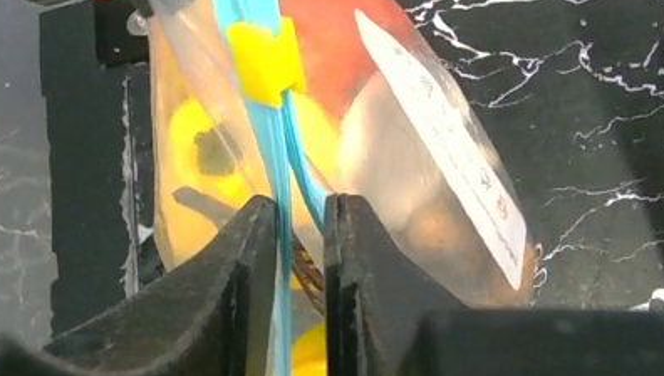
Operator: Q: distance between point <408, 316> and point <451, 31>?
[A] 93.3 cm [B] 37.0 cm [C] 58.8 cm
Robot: [B]
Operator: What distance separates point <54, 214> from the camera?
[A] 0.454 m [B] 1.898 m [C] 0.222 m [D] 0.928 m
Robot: [A]
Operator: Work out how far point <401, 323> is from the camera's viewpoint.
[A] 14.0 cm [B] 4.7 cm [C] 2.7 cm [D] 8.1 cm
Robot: [D]
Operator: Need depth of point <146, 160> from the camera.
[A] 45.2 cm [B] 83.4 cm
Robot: [A]
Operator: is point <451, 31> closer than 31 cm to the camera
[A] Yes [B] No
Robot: [B]
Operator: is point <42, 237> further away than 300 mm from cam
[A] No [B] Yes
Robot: [B]
